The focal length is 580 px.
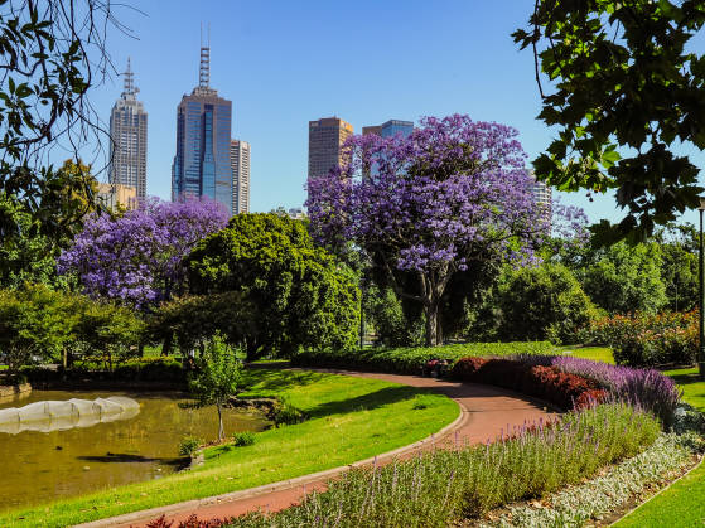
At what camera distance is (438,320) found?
127 feet

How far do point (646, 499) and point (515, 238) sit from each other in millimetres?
22363

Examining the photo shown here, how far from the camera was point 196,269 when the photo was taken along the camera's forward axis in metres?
35.2

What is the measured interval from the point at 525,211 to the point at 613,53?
2741cm

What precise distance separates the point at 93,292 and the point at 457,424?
31.0 meters

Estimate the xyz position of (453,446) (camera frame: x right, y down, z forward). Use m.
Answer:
(1.77, 3.21, 10.17)

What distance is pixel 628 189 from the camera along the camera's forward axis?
3.17m

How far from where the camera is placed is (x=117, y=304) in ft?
132

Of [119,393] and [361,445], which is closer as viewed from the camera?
[361,445]

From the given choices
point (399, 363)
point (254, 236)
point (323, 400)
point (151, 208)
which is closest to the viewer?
point (323, 400)

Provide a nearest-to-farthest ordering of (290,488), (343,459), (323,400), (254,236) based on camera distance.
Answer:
(290,488), (343,459), (323,400), (254,236)

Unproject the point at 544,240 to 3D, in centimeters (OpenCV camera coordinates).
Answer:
(1028, -129, 3109)

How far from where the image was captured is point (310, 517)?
6056 mm

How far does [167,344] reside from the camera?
3585 centimetres

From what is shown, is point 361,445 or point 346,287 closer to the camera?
point 361,445

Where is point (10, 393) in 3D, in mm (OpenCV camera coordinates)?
(-16863, 6409, 28680)

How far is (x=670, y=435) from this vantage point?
12.1m

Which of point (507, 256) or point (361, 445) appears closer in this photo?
point (361, 445)

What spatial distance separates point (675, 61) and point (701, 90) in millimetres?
363

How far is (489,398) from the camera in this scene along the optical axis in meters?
19.7

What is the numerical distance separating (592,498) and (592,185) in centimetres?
584

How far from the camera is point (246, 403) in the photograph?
2708 centimetres

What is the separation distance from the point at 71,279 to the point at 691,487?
45.6m
